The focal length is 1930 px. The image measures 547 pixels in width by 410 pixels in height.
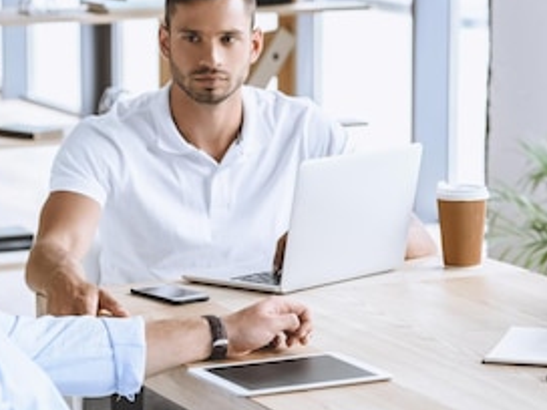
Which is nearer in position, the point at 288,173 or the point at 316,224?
the point at 316,224

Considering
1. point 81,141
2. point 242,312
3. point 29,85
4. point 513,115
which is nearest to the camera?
point 242,312

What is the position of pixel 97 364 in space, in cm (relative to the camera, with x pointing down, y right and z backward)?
(21, -23, -253)

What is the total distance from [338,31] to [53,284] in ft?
15.9

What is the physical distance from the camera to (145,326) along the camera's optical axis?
260cm

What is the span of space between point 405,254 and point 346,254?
188 millimetres

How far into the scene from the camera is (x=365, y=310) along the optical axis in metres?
2.85

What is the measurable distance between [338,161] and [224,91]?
618 millimetres

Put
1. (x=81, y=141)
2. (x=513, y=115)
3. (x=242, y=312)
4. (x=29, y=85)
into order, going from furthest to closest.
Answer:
1. (x=29, y=85)
2. (x=513, y=115)
3. (x=81, y=141)
4. (x=242, y=312)

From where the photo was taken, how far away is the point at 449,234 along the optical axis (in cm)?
312

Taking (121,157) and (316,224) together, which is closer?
(316,224)

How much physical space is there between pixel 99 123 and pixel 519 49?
9.36ft

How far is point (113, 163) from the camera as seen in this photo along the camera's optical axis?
11.4 feet

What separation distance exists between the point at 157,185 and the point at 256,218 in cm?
19

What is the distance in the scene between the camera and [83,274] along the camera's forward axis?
3.11m

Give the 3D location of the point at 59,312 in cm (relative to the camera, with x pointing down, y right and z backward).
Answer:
(16, -32, -289)

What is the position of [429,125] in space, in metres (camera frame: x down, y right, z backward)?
(-0.30, 0.58, -7.24)

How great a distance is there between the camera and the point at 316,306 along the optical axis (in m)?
2.87

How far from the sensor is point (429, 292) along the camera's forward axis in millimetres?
2960

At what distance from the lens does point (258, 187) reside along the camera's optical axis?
3528mm

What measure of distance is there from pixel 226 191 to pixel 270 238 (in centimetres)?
12

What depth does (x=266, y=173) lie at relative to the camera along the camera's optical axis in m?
3.54
